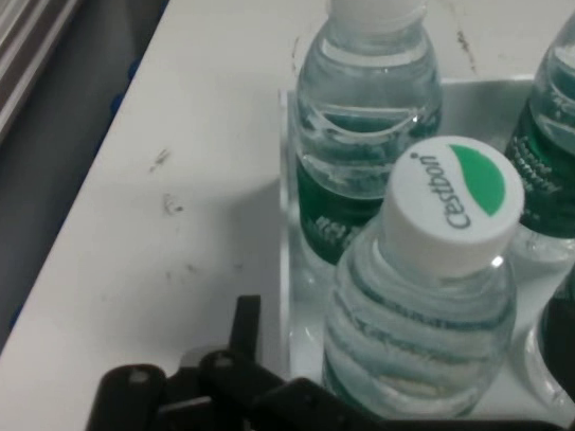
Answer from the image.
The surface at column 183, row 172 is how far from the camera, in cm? Looks like 40.2 centimeters.
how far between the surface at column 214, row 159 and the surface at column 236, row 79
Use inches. I get 2.8 inches.
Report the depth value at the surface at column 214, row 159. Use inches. 16.0 inches from the camera.
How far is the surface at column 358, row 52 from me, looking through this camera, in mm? It's about 219 millimeters away.
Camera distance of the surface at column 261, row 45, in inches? 18.1 inches from the camera.
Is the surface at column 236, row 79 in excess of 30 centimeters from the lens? Yep.
